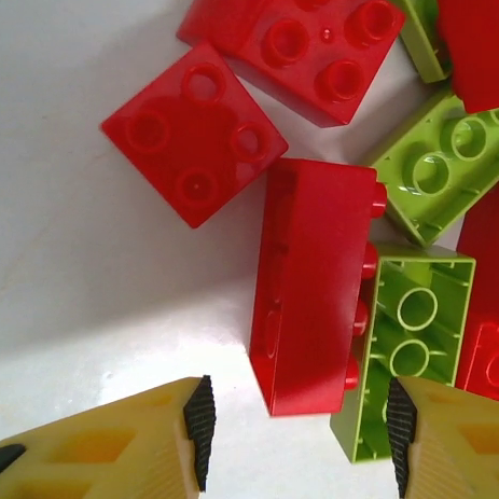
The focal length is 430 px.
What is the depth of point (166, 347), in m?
0.125
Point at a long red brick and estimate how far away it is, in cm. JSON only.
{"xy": [308, 283], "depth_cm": 10.2}
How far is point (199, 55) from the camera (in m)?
0.094
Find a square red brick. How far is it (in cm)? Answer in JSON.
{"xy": [193, 133], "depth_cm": 9.7}
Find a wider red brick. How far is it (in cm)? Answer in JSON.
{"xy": [292, 41], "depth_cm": 10.0}
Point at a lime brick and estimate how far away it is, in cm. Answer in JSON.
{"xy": [411, 348], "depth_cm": 12.7}
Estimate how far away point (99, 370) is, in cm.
12.1
